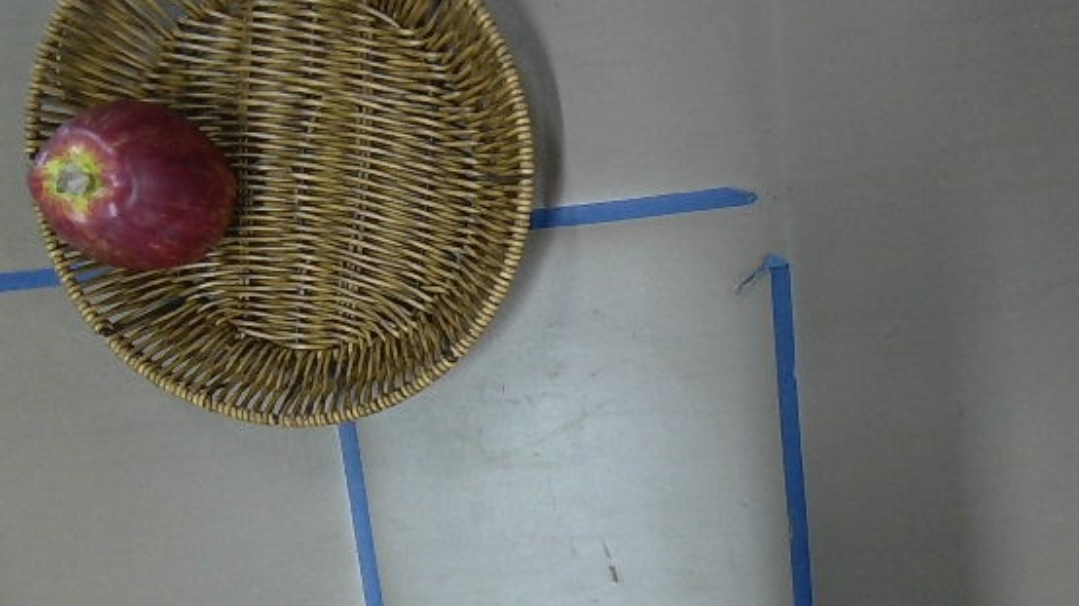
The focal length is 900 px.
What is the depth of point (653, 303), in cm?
46.4
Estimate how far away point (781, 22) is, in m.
0.44
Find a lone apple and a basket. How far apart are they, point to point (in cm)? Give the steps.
Lone apple: pixel (127, 184), depth ≈ 40.2 cm
Basket: pixel (372, 203), depth ≈ 45.9 cm
Offset across the image ≈ 9.4 cm
Depth offset = 45.9 − 40.2 = 5.7 cm
Straight-line distance = √(offset across the image² + depth offset²) = √(9.4² + 5.7²) = 11.0 cm
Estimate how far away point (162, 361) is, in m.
0.47
